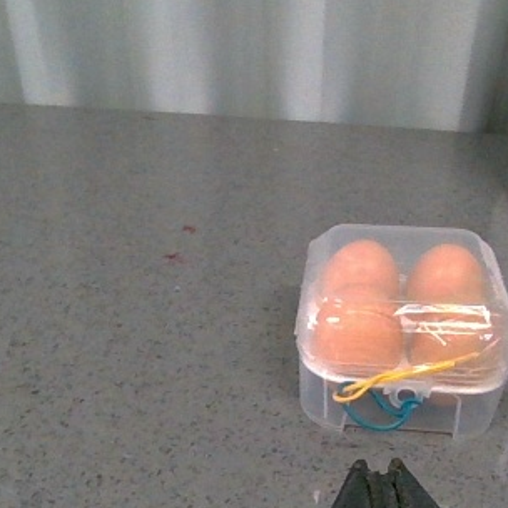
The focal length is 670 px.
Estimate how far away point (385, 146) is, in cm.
67.3
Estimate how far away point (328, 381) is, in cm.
30.2
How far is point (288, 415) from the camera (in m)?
0.323
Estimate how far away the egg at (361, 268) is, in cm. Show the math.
Actual size ≈ 3.6 cm
Endpoints: (325, 267), (397, 269)
Size in pixels = sqrt((397 - 325)^2 + (269 - 267)^2) = 72 px
Distance = focal length * actual size / size in pixels = 670 * 3.6 / 72 = 33.5 cm
